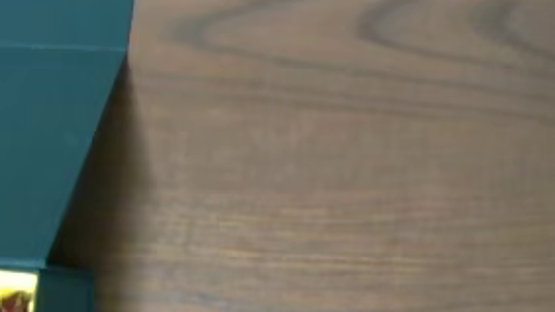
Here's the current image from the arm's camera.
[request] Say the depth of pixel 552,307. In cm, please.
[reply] Its depth is about 41.4 centimetres.
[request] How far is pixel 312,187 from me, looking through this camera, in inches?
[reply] Looks like 17.7 inches.
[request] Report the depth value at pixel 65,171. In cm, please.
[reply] It's roughly 40.1 centimetres from the lens.
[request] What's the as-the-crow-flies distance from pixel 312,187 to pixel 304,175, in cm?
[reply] Looks like 1.0 centimetres.
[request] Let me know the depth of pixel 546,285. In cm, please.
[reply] Depth: 41.8 centimetres.
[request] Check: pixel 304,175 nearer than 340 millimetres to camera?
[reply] no
